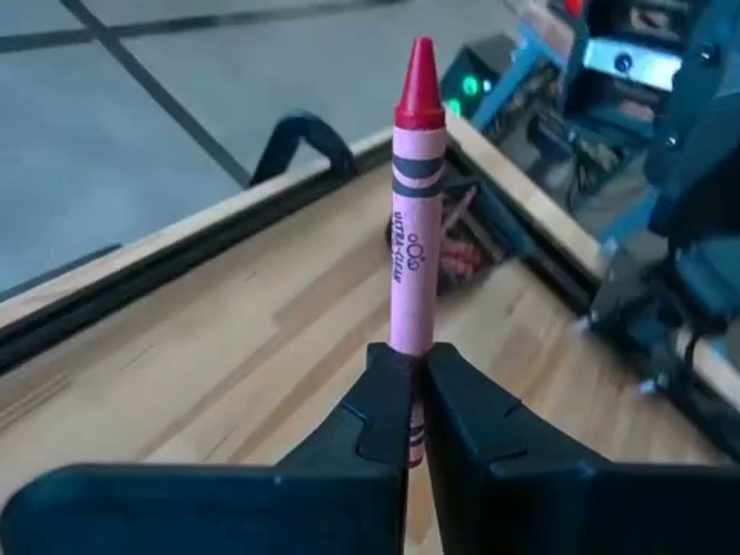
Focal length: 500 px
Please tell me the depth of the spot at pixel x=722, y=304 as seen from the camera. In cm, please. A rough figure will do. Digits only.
50
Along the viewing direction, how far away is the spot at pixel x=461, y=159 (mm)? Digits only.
684
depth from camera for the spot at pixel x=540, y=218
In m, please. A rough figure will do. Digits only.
0.71
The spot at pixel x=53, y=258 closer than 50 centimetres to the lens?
nope
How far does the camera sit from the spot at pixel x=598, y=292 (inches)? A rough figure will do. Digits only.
25
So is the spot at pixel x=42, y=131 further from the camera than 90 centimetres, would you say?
yep
